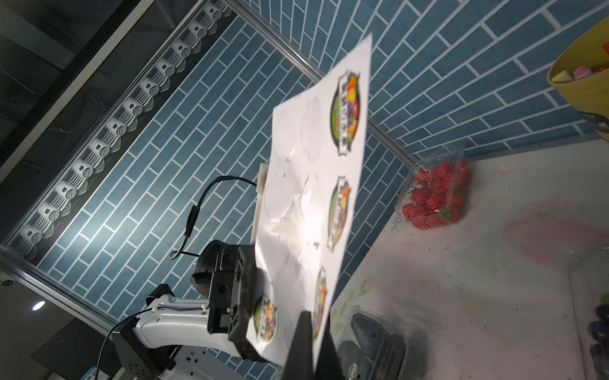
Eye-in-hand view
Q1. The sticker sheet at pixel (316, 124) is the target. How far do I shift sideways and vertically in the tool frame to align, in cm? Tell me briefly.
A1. Go 0.3 cm to the right and 7.2 cm up.

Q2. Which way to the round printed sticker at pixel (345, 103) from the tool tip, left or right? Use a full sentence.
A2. The round printed sticker at pixel (345, 103) lies to the gripper's right.

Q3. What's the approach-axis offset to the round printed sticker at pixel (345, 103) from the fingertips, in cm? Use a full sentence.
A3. The forward offset of the round printed sticker at pixel (345, 103) from the gripper's fingertips along the gripper's axis is 1.8 cm.

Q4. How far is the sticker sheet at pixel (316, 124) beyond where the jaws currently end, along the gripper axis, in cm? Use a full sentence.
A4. Measured along the approach axis, the fingertips are short of the sticker sheet at pixel (316, 124) by 3.7 cm.

